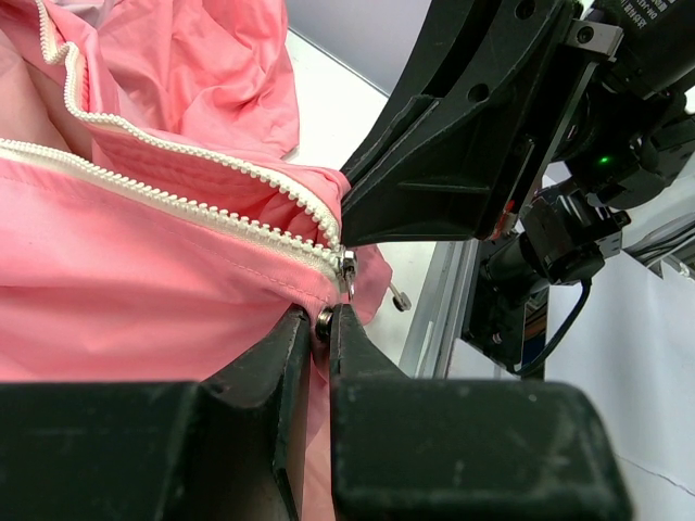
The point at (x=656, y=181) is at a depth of 26.6 cm.
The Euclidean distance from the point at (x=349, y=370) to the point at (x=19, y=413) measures 6.0 cm.
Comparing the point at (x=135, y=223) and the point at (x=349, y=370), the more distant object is the point at (x=135, y=223).
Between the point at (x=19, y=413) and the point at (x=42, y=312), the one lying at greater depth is the point at (x=42, y=312).
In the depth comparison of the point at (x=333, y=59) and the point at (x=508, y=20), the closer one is the point at (x=508, y=20).
